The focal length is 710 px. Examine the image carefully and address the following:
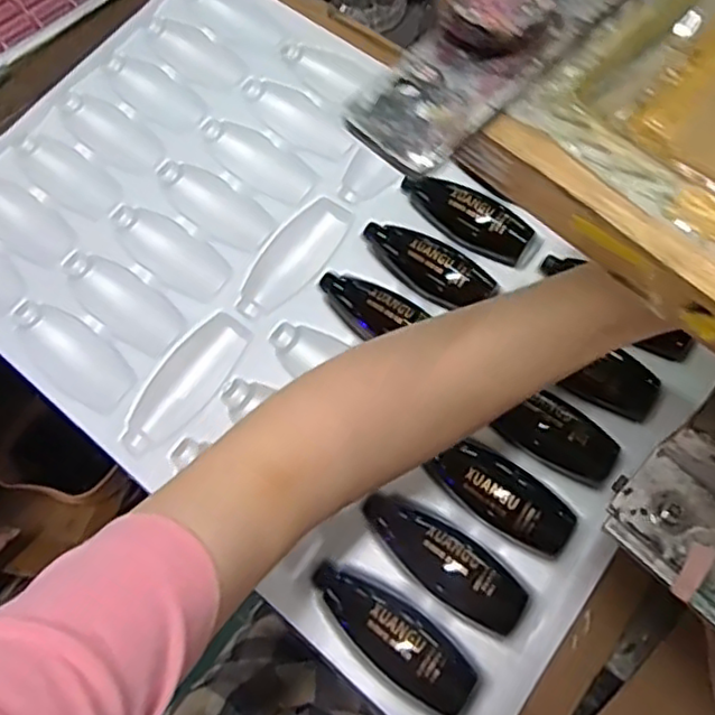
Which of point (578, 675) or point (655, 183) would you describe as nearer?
point (655, 183)

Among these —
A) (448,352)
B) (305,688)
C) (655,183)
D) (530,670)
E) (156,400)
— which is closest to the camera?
(655,183)

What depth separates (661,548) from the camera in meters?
0.308

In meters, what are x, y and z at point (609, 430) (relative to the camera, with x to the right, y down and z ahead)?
(0.153, 0.042, 0.447)

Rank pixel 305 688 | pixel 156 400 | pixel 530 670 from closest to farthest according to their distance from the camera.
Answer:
pixel 530 670 → pixel 156 400 → pixel 305 688

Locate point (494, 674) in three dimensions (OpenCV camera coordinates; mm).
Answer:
(74, 169, 415)

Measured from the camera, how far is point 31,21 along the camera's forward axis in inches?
27.06

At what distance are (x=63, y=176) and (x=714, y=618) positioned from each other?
514 mm

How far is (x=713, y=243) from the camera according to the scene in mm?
177

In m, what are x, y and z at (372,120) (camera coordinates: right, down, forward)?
(0.004, -0.066, 0.190)

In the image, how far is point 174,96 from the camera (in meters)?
0.569

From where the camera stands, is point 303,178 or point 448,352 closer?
point 448,352

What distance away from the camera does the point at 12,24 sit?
2.262ft

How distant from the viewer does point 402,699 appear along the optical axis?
421 millimetres

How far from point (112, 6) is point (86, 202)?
0.315 meters

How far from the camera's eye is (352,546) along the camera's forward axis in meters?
0.447

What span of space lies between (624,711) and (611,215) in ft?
1.131

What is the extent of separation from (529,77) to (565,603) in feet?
1.054

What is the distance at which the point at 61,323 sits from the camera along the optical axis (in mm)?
516

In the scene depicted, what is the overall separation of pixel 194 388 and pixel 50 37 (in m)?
0.459

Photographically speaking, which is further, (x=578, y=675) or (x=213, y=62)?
(x=213, y=62)

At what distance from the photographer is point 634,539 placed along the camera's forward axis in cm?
31.3

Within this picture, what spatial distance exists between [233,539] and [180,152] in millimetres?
351
